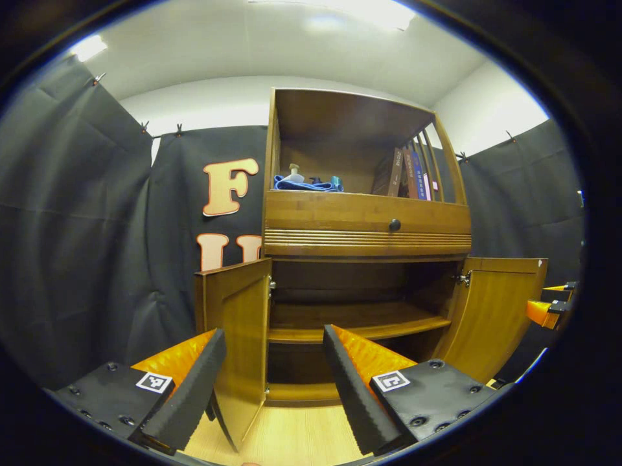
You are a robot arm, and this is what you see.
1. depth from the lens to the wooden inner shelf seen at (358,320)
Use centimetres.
57.9
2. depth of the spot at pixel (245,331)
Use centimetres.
27.2
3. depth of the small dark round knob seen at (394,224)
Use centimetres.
42.7
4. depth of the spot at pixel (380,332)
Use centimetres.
48.1
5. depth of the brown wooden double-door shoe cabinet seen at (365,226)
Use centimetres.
43.2
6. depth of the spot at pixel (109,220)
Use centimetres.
56.4
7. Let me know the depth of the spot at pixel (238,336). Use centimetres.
23.4
